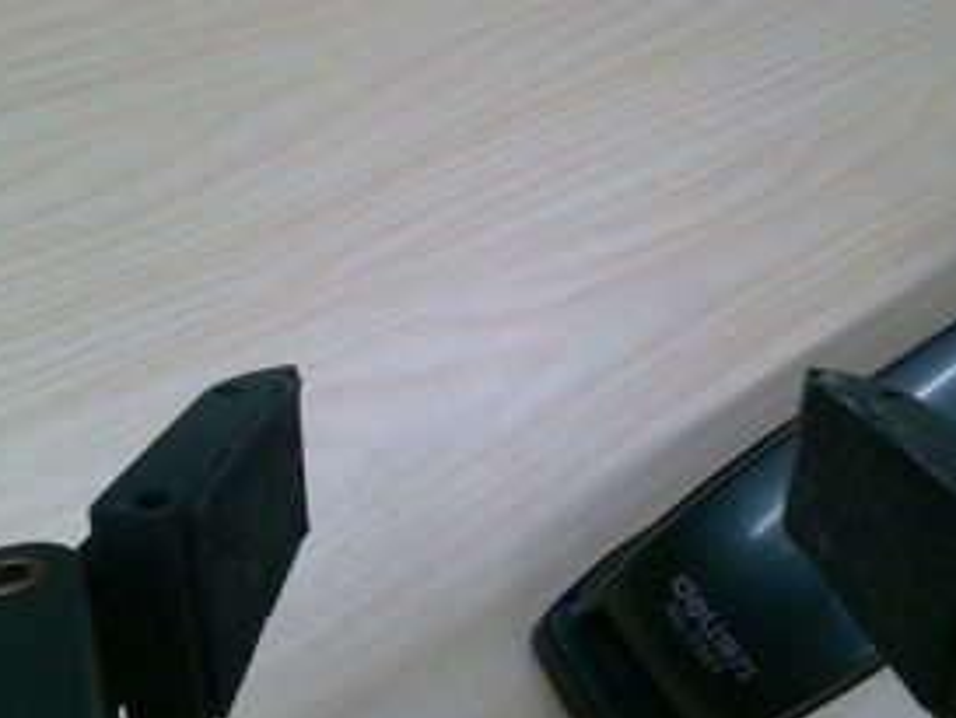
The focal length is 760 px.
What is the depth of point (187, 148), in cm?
24.5
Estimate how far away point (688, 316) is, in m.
0.232
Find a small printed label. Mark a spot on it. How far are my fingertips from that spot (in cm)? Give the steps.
Where the fingertips would meet: pixel (565, 434), depth: about 11.2 cm
Small printed label: pixel (716, 649), depth: about 14.6 cm
Forward = object depth - fingertip depth = 14.6 - 11.2 = 3.4 cm
Right of the fingertips: about 3.2 cm
Down from the fingertips: about 4.2 cm
Total distance = sqrt(forward^2 + right^2 + down^2) = sqrt(3.4^2 + 3.2^2 + 4.2^2) = 6.3 cm
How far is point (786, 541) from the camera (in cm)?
15.1
